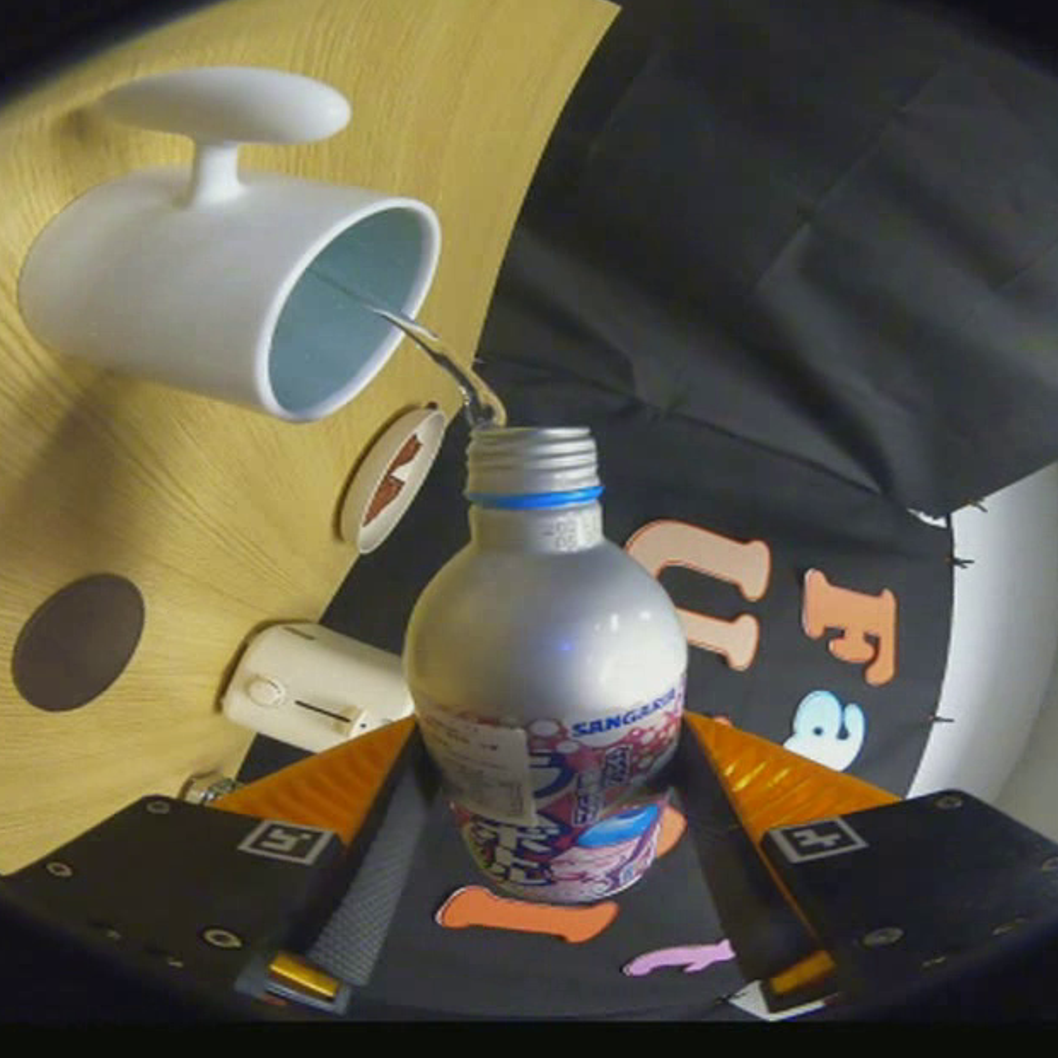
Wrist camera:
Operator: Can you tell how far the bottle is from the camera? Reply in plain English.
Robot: The depth is 10.3 centimeters.
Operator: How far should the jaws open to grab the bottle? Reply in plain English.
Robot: roughly 6.0 centimeters
